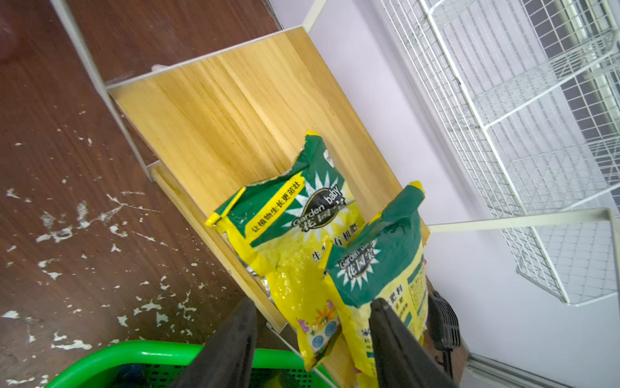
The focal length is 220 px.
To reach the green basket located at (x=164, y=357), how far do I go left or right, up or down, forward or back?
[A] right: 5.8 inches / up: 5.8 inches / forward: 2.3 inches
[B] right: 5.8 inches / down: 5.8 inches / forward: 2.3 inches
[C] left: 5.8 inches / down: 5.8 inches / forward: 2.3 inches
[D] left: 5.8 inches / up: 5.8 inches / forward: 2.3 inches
C
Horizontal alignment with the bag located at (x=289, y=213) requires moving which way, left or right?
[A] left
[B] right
A
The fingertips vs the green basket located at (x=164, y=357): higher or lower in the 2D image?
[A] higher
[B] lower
A
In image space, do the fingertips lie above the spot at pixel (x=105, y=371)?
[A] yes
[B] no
A
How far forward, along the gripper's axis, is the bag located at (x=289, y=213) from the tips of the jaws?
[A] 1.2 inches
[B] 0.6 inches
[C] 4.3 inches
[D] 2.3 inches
D
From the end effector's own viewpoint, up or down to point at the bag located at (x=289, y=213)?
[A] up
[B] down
A
